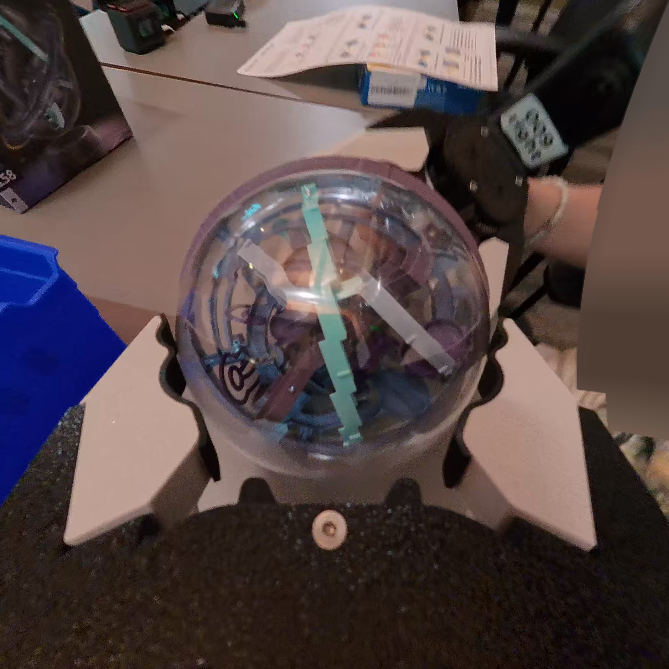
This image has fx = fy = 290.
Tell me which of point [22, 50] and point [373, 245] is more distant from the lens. Point [22, 50]
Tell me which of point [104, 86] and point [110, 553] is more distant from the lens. Point [104, 86]
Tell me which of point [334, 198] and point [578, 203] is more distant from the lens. Point [578, 203]
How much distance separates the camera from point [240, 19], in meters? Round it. 0.58 m
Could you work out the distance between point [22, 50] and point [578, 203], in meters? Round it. 0.52 m
